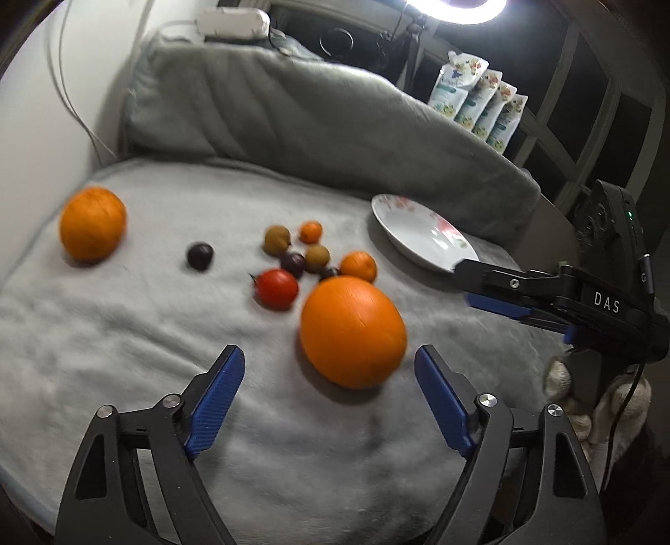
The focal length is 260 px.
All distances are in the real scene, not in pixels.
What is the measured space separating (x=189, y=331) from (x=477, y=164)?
50.1 cm

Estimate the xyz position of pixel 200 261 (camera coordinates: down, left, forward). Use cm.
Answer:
(-1.4, 10.7, 19.4)

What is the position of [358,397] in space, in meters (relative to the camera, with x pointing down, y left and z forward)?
(0.080, -0.019, 0.159)

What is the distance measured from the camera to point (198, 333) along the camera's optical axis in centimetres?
15.4

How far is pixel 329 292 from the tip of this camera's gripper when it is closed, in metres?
0.038

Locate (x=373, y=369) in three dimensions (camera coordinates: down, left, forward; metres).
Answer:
(0.052, -0.024, 0.138)

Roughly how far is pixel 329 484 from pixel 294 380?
7.1 centimetres

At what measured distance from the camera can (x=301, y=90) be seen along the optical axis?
10.89 inches

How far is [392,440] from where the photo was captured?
14.1cm

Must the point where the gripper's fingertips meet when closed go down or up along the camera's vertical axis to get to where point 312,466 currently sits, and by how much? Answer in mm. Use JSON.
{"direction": "down", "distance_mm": 71}

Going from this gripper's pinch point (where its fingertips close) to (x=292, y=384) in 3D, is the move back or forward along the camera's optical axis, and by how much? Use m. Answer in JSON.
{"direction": "forward", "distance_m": 0.023}

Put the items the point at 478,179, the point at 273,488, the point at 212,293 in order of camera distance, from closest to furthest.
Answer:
the point at 273,488 < the point at 212,293 < the point at 478,179

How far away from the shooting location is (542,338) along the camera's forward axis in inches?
11.66

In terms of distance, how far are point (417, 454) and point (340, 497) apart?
2.44 inches

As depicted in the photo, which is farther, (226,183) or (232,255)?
(226,183)

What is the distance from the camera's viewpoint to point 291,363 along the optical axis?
16.5cm

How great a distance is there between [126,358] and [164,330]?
0.035 meters

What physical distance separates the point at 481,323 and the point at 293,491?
270 millimetres

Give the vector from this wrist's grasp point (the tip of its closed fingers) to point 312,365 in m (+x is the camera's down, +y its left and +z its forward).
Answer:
(0.025, 0.012, 0.038)

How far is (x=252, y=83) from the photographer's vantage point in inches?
10.32

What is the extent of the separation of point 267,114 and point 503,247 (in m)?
0.589

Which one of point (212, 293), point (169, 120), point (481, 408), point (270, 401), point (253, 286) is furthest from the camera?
point (169, 120)

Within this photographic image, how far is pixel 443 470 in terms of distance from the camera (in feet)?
0.425

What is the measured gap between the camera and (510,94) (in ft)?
1.339

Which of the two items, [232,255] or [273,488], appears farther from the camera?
[232,255]

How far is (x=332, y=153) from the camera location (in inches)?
13.70

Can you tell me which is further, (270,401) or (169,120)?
(169,120)
